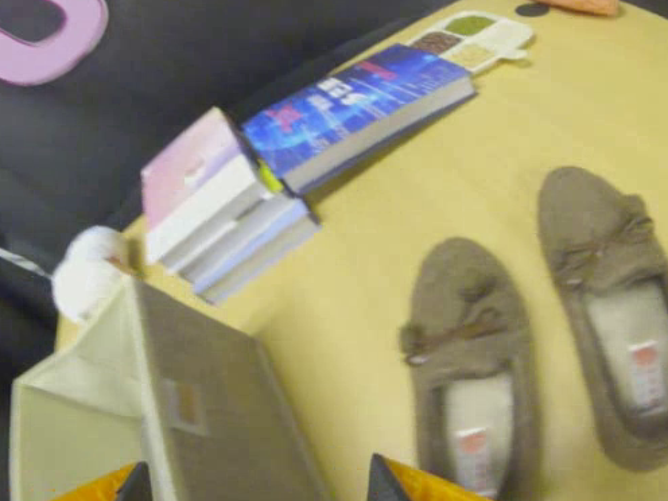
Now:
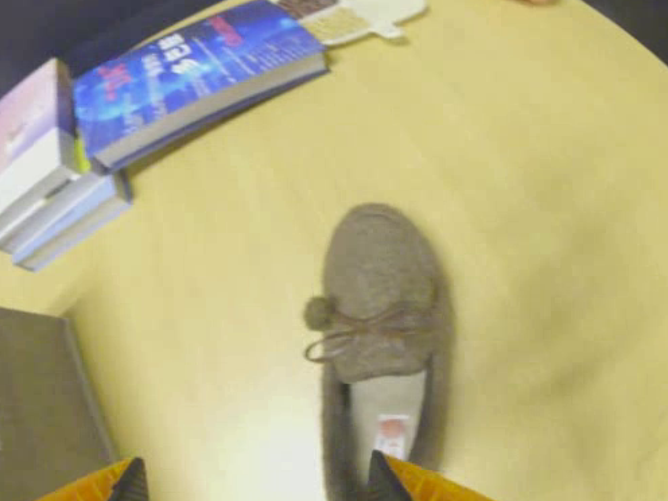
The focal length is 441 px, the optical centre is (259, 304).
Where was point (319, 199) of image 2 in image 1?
[510, 193]
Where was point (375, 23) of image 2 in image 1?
[500, 51]
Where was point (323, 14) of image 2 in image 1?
[455, 50]
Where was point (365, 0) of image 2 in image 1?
[483, 35]
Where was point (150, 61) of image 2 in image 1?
[315, 99]
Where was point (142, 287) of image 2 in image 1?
[346, 296]
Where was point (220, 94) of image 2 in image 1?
[395, 116]
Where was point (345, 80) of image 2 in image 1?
[494, 99]
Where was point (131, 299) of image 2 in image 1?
[335, 310]
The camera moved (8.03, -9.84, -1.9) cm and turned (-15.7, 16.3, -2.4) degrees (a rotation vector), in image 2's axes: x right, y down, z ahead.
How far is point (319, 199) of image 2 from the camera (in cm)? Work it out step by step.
Match in image 1: (510, 193)
Lens distortion: too large to triangulate
Depth ≈ 36.3 cm
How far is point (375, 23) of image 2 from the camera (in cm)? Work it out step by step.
Match in image 1: (500, 51)
Lens distortion: too large to triangulate
Depth ≈ 37.6 cm
